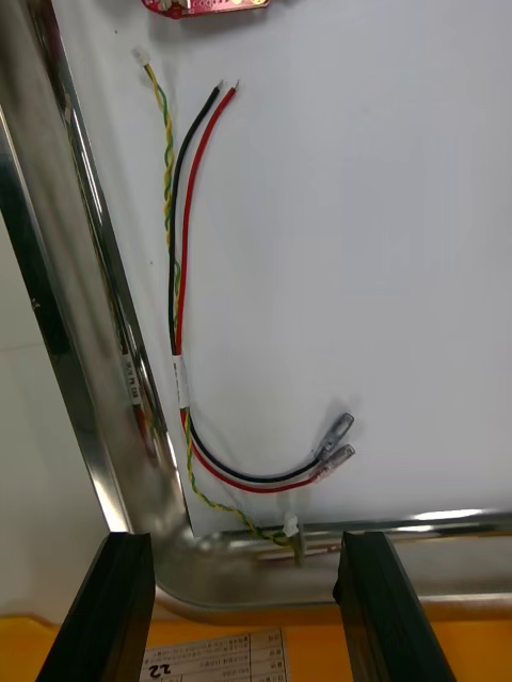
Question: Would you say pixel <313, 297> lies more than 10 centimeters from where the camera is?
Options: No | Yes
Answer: Yes

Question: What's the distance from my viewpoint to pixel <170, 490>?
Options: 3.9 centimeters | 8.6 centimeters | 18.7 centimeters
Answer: 18.7 centimeters

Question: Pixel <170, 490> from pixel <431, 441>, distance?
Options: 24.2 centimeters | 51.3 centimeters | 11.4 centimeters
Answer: 11.4 centimeters

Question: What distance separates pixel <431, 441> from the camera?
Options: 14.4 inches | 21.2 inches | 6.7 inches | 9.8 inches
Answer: 6.7 inches

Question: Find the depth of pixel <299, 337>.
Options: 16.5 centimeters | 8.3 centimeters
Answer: 16.5 centimeters

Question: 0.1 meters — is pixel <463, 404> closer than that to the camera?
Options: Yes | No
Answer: No

